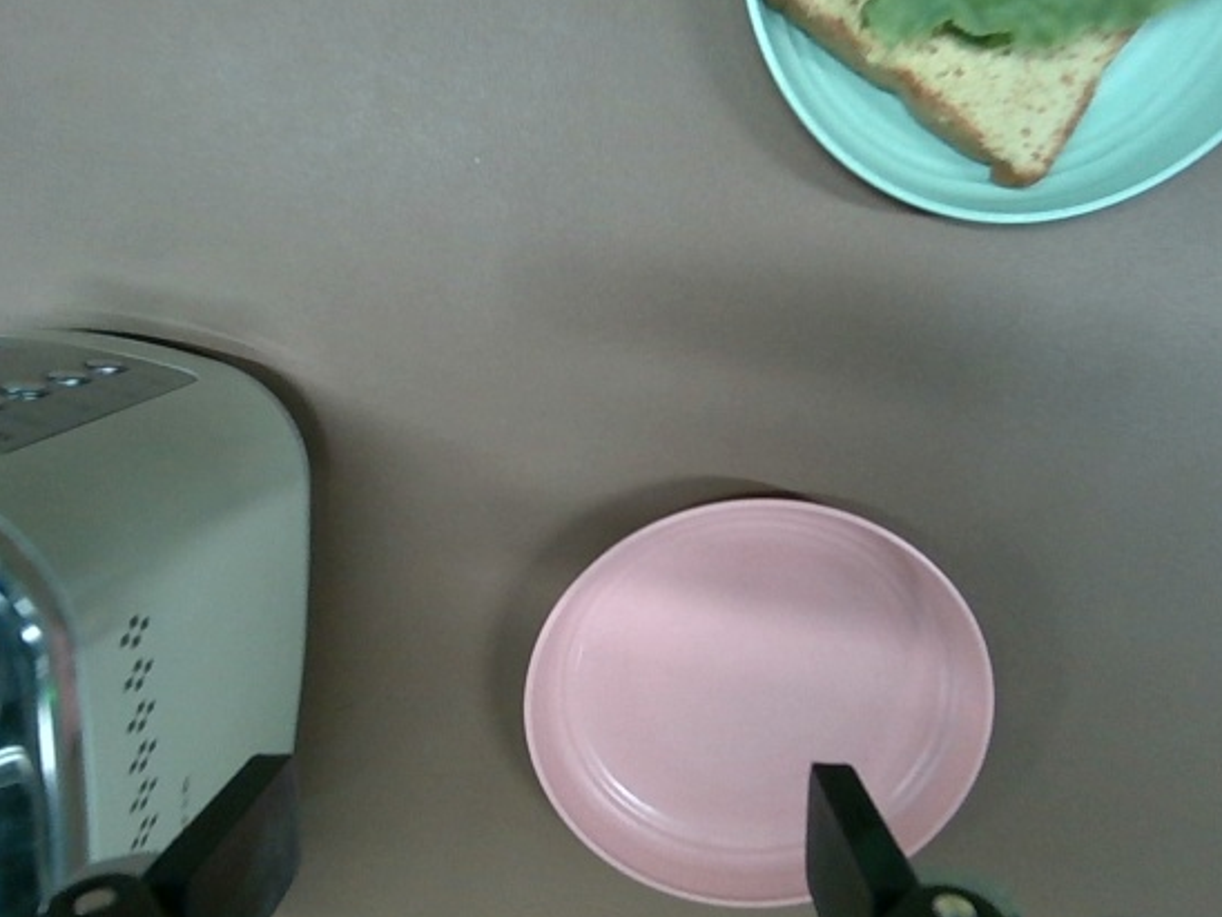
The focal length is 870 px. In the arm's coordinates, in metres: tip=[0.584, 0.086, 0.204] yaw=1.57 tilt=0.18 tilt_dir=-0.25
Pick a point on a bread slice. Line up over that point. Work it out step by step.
Bread slice: pixel (1006, 105)
Where the gripper would land: (606, 501)
Error right in the picture ~ 0.142 m
Error up in the picture ~ 0.148 m
Picture right, in the arm's axes = (cos(yaw), sin(yaw)) = (cos(1.57), sin(1.57)) = (0.001, 1.000)
Picture up, in the arm's axes = (-sin(yaw), cos(yaw)) = (-1.000, 0.001)
Move = error right * picture right + error up * picture up = 0.142 * (0.001, 1.000) + 0.148 * (-1.000, 0.001) = (-0.148, 0.142) m
New position = tip + move = (0.584, 0.086) + (-0.148, 0.142) = (0.436, 0.228) m
Length of the move = sqrt((-0.148)**2 + 0.142**2) = 0.205 m
Lined up before moving (within 0.02 m)? 0.205 >= 0.02, so no
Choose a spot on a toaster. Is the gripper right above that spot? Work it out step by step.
Toaster: pixel (99, 494)
Where the gripper would land: (606, 501)
Error right in the picture ~ -0.128 m
Error up in the picture ~ 0.044 m
Picture right, in the arm's axes = (cos(yaw), sin(yaw)) = (cos(1.57), sin(1.57)) = (0.001, 1.000)
Picture up, in the arm's axes = (-sin(yaw), cos(yaw)) = (-1.000, 0.001)
Move = error right * picture right + error up * picture up = -0.128 * (0.001, 1.000) + 0.044 * (-1.000, 0.001) = (-0.044, -0.128) m
New position = tip + move = (0.584, 0.086) + (-0.044, -0.128) = (0.540, -0.042) m
Length of the move = sqrt((-0.044)**2 + (-0.128)**2) = 0.135 m
Lined up (within 0.02 m)? 0.135 >= 0.02, so no
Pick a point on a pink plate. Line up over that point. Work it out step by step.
Pink plate: pixel (748, 641)
Where the gripper would land: (606, 501)
Error right in the picture ~ 0.061 m
Error up in the picture ~ -0.065 m
Picture right, in the arm's axes = (cos(yaw), sin(yaw)) = (cos(1.57), sin(1.57)) = (0.001, 1.000)
Picture up, in the arm's axes = (-sin(yaw), cos(yaw)) = (-1.000, 0.001)
Move = error right * picture right + error up * picture up = 0.061 * (0.001, 1.000) + (-0.065) * (-1.000, 0.001) = (0.065, 0.061) m
New position = tip + move = (0.584, 0.086) + (0.065, 0.061) = (0.649, 0.147) m
Length of the move = sqrt(0.065**2 + 0.061**2) = 0.089 m
Lined up before moving (within 0.02 m)? 0.089 >= 0.02, so no
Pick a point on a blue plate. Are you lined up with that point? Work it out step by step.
Blue plate: pixel (1194, 72)
Where the gripper would land: (606, 501)
Error right in the picture ~ 0.212 m
Error up in the picture ~ 0.159 m
Picture right, in the arm's axes = (cos(yaw), sin(yaw)) = (cos(1.57), sin(1.57)) = (0.001, 1.000)
Picture up, in the arm's axes = (-sin(yaw), cos(yaw)) = (-1.000, 0.001)
Move = error right * picture right + error up * picture up = 0.212 * (0.001, 1.000) + 0.159 * (-1.000, 0.001) = (-0.159, 0.212) m
New position = tip + move = (0.584, 0.086) + (-0.159, 0.212) = (0.425, 0.298) m
Length of the move = sqrt((-0.159)**2 + 0.212**2) = 0.265 m
Lined up (within 0.02 m)? 0.265 >= 0.02, so no
